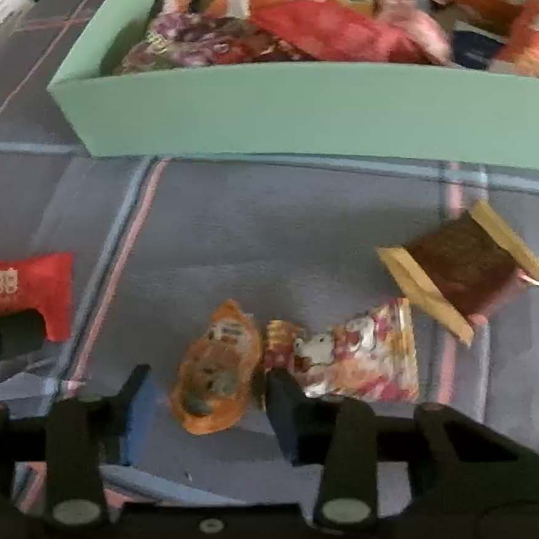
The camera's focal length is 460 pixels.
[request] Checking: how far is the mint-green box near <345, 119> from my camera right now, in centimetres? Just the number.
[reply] 19.7
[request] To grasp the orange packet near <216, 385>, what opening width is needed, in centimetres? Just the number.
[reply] 2.4
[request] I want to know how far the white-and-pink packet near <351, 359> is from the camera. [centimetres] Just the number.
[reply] 15.5
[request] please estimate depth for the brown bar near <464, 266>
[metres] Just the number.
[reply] 0.170
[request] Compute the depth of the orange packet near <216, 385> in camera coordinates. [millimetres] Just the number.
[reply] 140
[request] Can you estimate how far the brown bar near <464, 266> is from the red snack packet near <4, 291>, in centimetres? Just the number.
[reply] 20.8
